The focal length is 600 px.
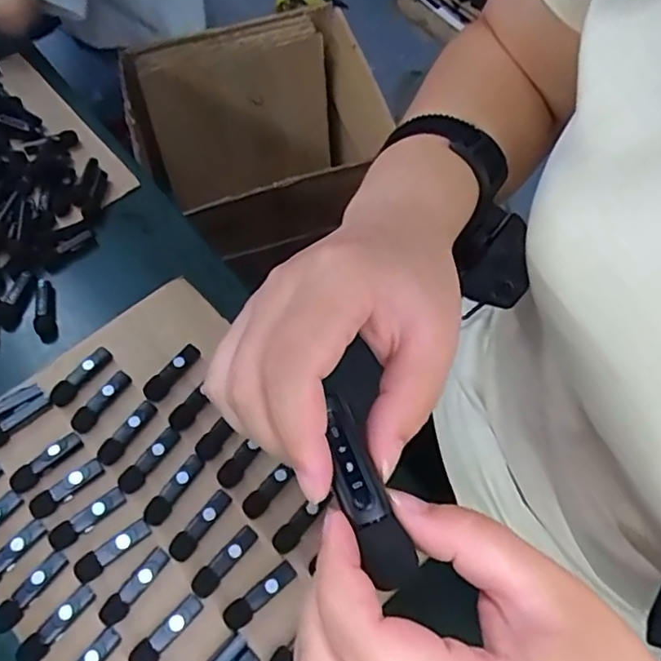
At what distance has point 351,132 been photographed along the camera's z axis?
101.0 cm

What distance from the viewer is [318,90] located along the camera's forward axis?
1044 millimetres

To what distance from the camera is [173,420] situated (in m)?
0.525

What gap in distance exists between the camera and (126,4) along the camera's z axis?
0.969 m

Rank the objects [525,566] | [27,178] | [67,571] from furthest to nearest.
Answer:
[27,178] → [67,571] → [525,566]

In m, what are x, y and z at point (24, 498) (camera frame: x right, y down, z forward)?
(-0.254, 0.139, 0.480)

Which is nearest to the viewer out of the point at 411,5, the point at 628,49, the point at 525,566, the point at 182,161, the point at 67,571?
the point at 525,566

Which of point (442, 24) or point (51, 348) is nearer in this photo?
point (51, 348)

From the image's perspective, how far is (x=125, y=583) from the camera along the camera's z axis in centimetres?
46.0

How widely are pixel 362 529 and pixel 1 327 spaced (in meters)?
0.573

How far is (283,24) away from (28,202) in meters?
0.528

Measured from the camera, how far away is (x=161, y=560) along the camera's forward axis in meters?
0.473

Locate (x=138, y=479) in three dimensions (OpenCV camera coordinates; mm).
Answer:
(-164, 126, 499)

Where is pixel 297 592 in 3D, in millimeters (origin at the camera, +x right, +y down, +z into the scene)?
(-27, 207, 477)

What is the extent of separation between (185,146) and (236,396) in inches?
35.65

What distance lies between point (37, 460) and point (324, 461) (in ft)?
1.262

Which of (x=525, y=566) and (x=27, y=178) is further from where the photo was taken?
(x=27, y=178)

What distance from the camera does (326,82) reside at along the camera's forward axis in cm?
101.5

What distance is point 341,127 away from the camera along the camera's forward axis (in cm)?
103.7

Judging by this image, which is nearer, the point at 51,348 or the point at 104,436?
the point at 104,436

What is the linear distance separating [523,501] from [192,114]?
0.833 m

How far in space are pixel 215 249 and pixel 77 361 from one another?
40.1 cm

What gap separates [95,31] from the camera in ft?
3.075
